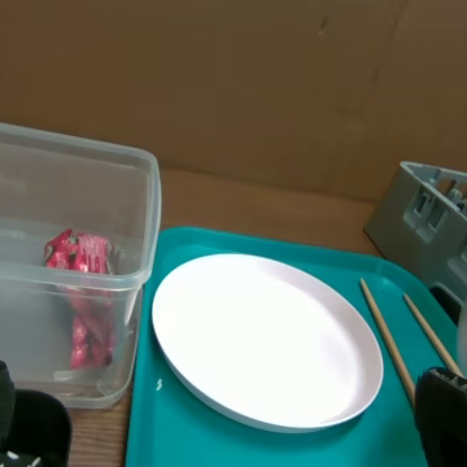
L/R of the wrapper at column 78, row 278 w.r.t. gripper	left
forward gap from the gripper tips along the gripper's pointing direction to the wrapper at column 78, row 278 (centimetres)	10.6
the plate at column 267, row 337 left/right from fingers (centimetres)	4.2 right
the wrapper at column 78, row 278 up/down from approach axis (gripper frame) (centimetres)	3.9 down
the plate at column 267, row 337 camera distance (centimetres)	34.7
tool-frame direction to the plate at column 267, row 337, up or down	down
